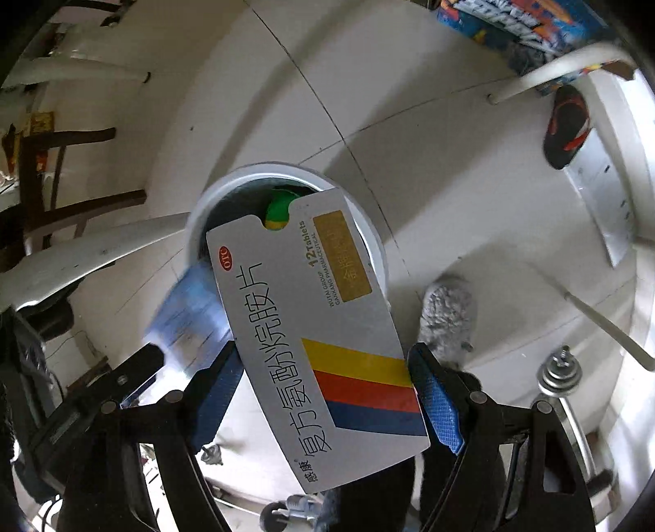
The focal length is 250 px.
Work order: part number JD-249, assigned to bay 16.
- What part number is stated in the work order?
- The part number stated is JD-249.
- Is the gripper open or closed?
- Closed around a box.
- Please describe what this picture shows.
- A black gripper holds a pale box printed with Chinese characters above a round white-rimmed bin on a light tiled floor, with furniture legs and other household items around it.
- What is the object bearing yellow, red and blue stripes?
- It is a pale cardboard box printed with Chinese text.
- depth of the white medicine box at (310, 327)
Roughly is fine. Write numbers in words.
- eleven centimetres
